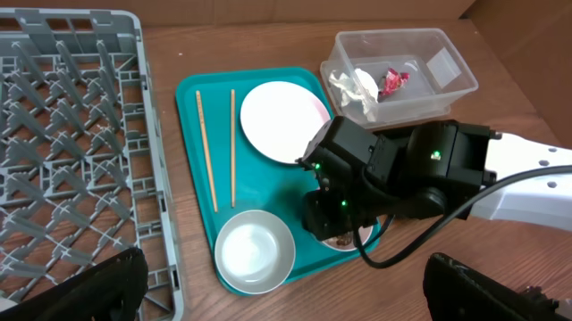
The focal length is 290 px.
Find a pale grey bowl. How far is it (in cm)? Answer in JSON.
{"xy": [255, 246], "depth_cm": 46.8}
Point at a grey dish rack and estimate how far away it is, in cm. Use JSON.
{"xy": [86, 201], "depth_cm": 42.7}
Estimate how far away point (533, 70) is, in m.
0.85
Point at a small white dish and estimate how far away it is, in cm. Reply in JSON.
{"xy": [284, 115], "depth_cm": 59.2}
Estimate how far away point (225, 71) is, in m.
0.61
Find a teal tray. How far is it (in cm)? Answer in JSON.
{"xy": [273, 195], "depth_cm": 51.9}
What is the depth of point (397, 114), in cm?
62.3
